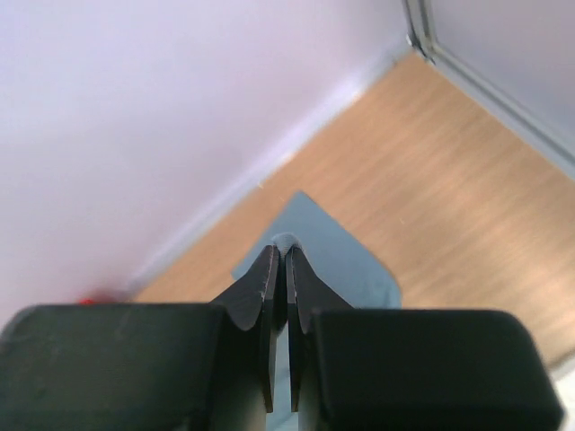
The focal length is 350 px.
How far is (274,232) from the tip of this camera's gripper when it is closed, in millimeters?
442

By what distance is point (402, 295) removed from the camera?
0.48 meters

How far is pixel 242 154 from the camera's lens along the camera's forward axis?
60.9 centimetres

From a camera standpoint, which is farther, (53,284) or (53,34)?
(53,284)

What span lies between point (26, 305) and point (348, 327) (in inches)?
30.89

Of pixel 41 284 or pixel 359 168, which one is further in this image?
pixel 41 284

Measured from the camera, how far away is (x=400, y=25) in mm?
558

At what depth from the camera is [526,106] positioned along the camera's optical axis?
457 mm

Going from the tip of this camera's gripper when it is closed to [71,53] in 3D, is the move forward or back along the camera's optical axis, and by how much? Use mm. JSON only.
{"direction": "forward", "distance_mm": 210}

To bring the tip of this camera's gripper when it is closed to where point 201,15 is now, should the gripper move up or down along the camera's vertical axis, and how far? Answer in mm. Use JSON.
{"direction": "up", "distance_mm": 244}

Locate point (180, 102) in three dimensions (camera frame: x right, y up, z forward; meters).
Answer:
(-0.146, 0.150, 0.469)

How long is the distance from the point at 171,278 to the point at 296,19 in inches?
19.45

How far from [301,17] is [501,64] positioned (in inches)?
10.48

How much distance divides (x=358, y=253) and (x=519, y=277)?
203mm

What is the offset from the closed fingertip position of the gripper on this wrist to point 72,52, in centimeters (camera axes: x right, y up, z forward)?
(-22.1, 18.6, 21.1)

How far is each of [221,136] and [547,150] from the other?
449 millimetres

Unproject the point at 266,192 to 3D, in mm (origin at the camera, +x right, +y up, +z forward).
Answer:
(-40, 40, 621)

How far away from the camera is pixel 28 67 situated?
0.35 m

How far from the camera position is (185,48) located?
1.368ft

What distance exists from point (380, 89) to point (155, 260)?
532 mm

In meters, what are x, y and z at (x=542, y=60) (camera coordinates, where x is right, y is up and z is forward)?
(0.277, 0.169, 0.381)

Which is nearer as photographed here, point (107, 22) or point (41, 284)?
point (107, 22)

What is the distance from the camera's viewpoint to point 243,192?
25.51 inches

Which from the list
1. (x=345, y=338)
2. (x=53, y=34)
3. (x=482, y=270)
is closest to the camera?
(x=345, y=338)

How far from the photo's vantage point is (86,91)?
396 millimetres

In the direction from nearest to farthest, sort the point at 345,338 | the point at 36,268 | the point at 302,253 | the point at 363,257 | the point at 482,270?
the point at 345,338 → the point at 302,253 → the point at 482,270 → the point at 363,257 → the point at 36,268

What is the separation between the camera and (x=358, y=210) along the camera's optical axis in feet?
1.75
